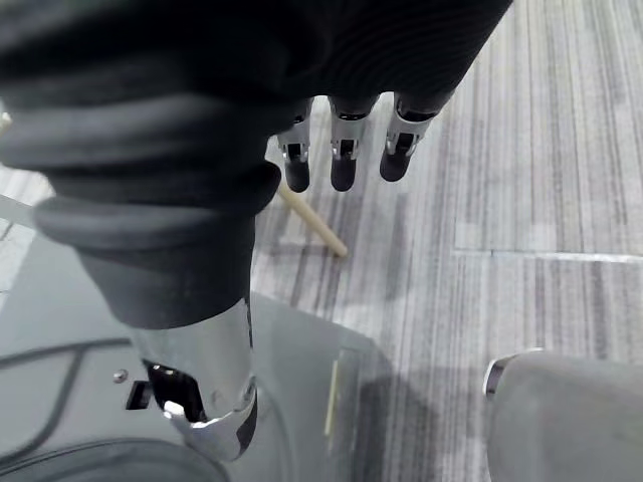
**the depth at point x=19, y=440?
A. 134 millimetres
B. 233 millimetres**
A.

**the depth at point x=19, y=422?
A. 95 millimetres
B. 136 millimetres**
B.

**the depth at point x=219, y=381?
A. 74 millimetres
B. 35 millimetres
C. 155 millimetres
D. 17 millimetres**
A.

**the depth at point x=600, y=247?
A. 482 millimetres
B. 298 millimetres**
A.

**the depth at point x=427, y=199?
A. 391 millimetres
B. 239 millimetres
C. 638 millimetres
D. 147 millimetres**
C.

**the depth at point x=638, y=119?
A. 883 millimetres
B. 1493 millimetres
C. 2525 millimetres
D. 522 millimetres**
D.

